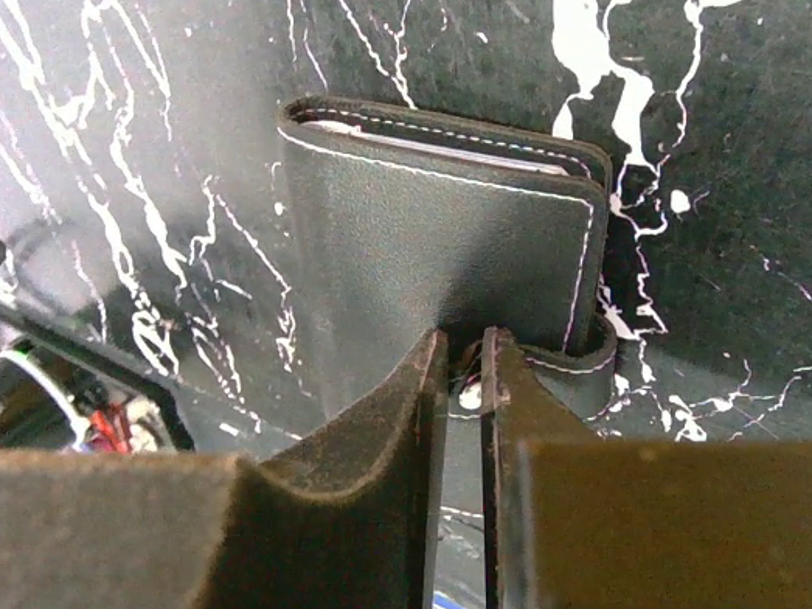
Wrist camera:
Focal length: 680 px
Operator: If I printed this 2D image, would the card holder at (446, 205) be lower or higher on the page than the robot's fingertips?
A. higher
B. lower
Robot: A
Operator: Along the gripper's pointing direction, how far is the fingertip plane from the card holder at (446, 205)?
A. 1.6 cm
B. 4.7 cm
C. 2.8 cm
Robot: A
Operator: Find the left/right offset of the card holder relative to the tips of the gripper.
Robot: Left by 0.3 cm.
